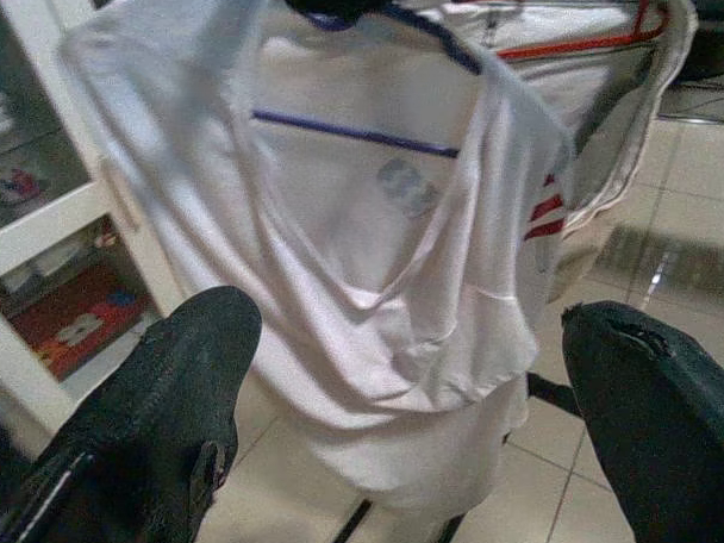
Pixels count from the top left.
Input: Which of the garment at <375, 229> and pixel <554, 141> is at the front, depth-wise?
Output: Pixel <554, 141>.
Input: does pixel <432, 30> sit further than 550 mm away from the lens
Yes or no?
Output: No.
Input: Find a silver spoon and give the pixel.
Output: There isn't a silver spoon in this view.
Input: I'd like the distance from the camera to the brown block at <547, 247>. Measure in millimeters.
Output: I can't find the brown block in this picture.
